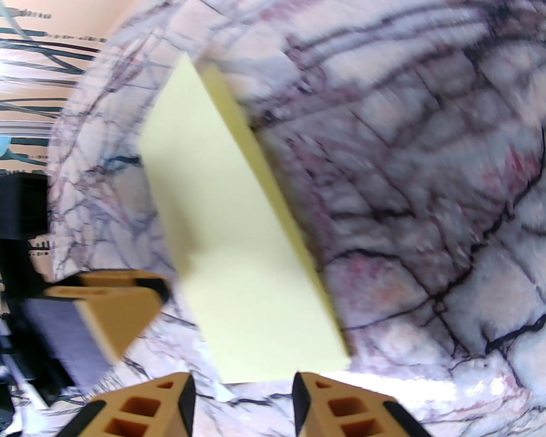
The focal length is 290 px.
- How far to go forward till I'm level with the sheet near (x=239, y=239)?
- 78 millimetres
